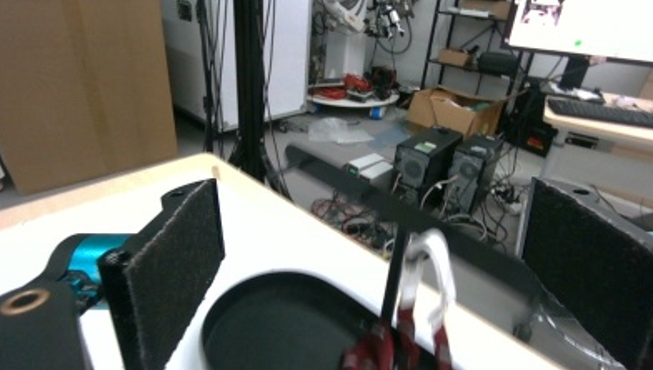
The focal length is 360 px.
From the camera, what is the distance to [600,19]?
1259 mm

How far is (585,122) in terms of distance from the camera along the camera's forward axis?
114.0cm

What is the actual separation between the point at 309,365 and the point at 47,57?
180.5cm

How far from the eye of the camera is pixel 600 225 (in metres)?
0.072

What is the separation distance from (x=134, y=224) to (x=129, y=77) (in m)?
1.546

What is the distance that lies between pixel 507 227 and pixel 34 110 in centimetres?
221.0

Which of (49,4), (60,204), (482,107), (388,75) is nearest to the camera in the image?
(60,204)

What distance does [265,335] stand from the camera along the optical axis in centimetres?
36.9

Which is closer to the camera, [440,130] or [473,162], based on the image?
[473,162]

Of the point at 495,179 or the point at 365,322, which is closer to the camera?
the point at 365,322

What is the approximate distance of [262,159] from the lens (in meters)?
1.541

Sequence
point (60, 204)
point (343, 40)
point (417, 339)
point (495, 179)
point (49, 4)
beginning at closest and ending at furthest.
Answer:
1. point (417, 339)
2. point (60, 204)
3. point (49, 4)
4. point (495, 179)
5. point (343, 40)

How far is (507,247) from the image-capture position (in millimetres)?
1594

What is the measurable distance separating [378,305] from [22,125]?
6.018 ft

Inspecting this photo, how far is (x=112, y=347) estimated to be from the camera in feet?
1.139

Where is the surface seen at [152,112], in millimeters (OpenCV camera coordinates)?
(-914, -381, 1909)

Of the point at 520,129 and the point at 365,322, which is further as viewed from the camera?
the point at 520,129

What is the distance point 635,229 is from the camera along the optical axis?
0.068 metres

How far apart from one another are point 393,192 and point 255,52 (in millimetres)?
884

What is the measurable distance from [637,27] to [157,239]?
5.529 ft

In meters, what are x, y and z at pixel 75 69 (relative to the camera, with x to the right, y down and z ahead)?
(-1.112, -0.514, 1.611)

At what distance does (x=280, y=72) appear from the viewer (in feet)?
7.795

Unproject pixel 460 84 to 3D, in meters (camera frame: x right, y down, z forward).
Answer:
(1.154, -0.867, 3.083)
